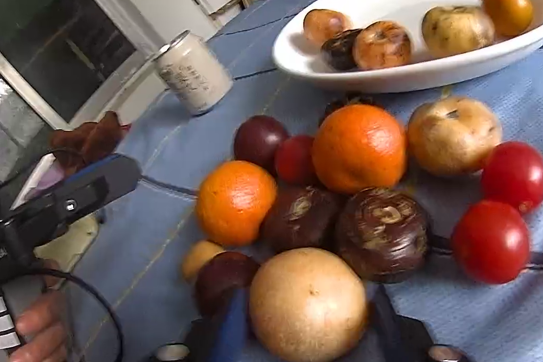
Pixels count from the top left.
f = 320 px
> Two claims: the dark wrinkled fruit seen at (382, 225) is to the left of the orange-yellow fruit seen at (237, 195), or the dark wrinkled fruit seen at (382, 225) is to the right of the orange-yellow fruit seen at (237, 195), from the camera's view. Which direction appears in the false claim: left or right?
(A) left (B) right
A
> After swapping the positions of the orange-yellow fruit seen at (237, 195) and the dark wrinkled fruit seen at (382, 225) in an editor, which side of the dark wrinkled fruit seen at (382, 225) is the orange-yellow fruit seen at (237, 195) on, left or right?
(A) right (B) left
A
